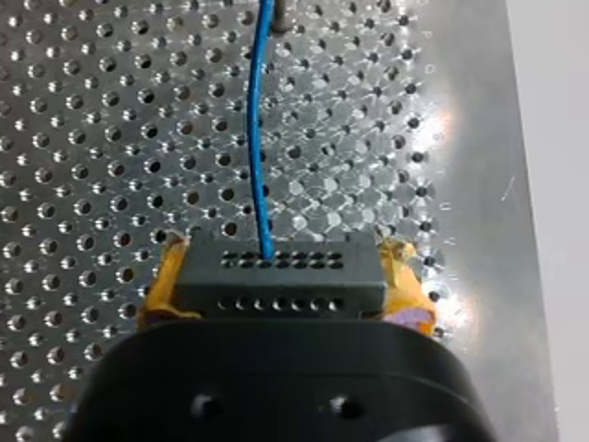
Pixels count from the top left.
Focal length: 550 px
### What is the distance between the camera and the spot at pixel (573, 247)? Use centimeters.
34.0cm.

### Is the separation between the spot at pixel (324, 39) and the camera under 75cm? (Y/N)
Y.

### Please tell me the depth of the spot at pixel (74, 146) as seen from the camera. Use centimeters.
32.6cm.

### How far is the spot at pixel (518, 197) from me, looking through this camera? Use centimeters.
33.5cm.

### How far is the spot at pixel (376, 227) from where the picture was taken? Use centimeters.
32.8cm.

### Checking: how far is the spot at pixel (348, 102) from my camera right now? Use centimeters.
33.0cm.

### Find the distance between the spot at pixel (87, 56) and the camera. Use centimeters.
33.5cm.

